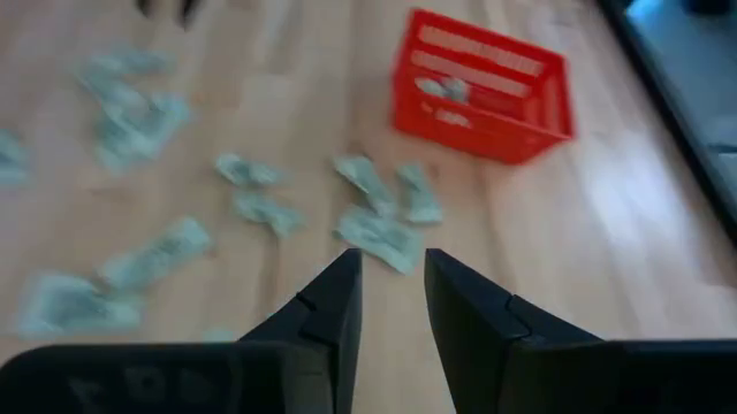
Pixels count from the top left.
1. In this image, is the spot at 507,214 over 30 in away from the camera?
No.
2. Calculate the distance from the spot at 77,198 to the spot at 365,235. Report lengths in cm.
19.3 cm.
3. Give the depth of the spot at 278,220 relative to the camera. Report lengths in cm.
25.4 cm.
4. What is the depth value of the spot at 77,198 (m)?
0.245 m.
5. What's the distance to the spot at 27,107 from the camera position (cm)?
27.2 cm.
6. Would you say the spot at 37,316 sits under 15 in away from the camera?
Yes.
